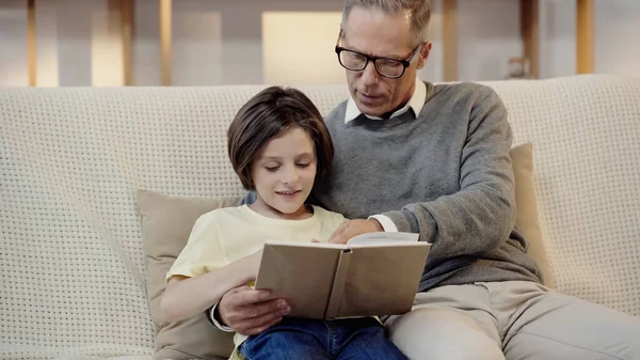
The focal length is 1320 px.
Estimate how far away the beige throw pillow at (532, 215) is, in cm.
216.7
